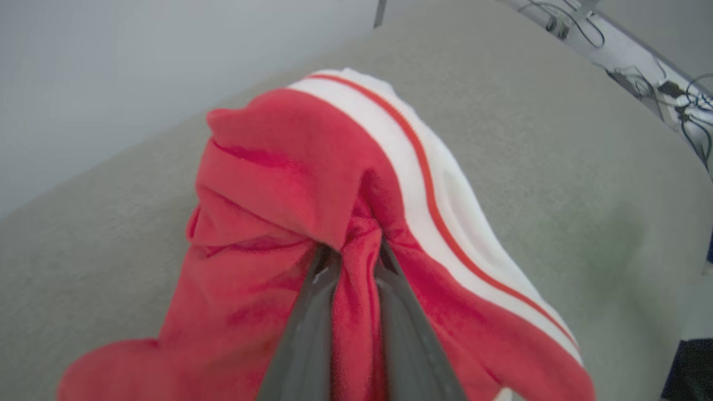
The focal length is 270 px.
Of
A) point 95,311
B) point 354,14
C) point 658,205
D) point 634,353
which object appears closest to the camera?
point 95,311

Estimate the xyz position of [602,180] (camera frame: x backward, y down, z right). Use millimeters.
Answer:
(-345, -15, 322)

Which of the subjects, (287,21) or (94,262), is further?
(287,21)

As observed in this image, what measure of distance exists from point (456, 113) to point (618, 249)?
24.3cm

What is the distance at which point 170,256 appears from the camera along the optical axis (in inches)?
8.74

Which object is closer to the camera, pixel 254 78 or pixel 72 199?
pixel 72 199

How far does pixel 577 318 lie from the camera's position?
25.2cm

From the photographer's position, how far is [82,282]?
204mm

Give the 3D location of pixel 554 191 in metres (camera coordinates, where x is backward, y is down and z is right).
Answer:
(-0.319, -0.002, 0.236)

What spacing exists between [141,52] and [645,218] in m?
0.656

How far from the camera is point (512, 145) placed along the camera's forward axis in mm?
347

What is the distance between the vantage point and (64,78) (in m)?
0.282

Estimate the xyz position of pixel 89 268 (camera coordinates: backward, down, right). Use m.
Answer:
(-0.210, 0.061, -0.211)

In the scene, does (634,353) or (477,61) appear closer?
(634,353)

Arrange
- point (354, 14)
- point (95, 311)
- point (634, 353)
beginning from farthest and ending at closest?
point (354, 14), point (634, 353), point (95, 311)

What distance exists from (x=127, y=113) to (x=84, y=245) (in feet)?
0.709

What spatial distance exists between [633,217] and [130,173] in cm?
56.9

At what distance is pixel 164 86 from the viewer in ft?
1.191

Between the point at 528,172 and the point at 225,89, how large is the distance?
1.473 feet

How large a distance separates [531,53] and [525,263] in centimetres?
28.0

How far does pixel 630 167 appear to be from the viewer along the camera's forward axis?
365 millimetres

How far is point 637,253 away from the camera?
30.5 cm

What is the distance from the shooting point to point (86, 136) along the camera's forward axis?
34.0 centimetres
